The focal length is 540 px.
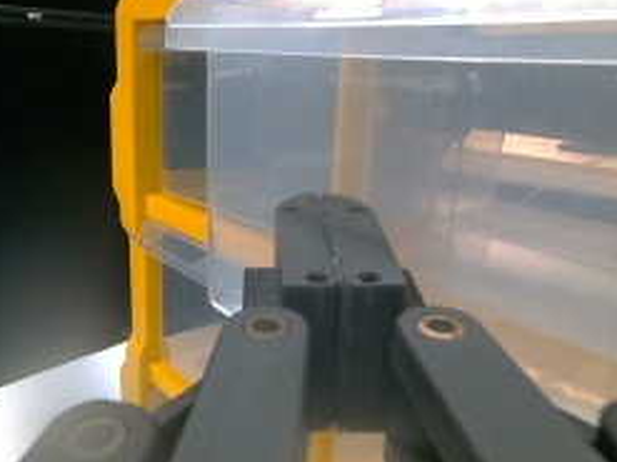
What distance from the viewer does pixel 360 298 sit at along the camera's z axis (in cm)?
8.6

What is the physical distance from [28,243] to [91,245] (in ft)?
0.53

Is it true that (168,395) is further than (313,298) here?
Yes

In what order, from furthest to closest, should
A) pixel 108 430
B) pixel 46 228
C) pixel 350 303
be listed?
pixel 46 228, pixel 350 303, pixel 108 430

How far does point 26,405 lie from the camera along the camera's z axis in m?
0.44

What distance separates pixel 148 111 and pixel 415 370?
22.3 centimetres

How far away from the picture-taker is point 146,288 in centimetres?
28.4

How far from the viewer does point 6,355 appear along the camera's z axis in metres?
1.24

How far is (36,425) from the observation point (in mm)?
415

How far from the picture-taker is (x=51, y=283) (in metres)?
1.28

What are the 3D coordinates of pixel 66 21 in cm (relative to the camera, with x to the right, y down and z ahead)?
(-56.0, -48.5, 119.2)

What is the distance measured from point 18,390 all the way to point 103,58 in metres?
1.04

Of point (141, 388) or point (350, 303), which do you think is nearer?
point (350, 303)

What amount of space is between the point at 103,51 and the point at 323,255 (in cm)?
137.1

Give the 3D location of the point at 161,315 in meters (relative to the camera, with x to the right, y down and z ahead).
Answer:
(-0.080, 0.046, 0.292)

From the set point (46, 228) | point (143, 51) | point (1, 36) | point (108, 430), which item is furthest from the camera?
point (46, 228)

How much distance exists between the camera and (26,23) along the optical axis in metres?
1.13

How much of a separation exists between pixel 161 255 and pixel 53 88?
1140 millimetres

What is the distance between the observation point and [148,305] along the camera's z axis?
0.946ft

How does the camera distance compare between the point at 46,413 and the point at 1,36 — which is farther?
the point at 1,36

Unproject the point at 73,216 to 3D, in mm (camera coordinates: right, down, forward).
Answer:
(-580, -37, 1298)

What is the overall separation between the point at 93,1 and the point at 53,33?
13.2 centimetres

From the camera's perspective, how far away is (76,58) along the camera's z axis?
123.4 centimetres
